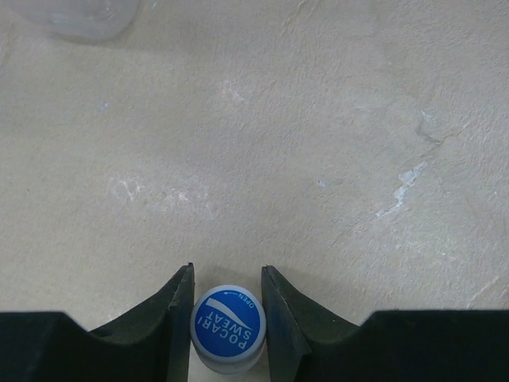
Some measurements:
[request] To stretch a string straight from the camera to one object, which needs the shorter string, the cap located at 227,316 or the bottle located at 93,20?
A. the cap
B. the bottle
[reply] A
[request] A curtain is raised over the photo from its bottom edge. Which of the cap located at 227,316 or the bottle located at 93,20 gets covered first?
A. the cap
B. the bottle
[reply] A
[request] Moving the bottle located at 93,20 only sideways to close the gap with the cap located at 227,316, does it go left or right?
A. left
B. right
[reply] B
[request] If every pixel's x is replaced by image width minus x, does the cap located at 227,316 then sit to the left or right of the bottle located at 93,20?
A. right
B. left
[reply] B
